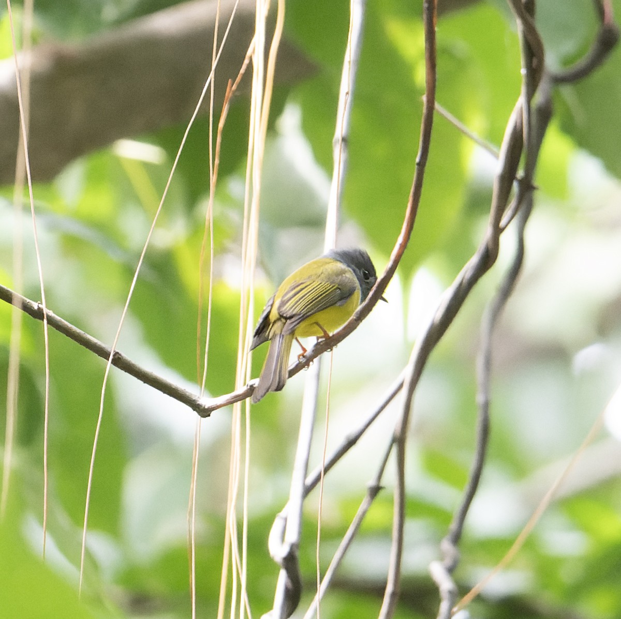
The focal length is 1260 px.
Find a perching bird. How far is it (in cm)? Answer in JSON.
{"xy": [310, 308], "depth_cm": 71.3}
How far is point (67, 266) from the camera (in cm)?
98.7
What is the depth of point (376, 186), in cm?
80.0
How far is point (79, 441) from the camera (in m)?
0.832
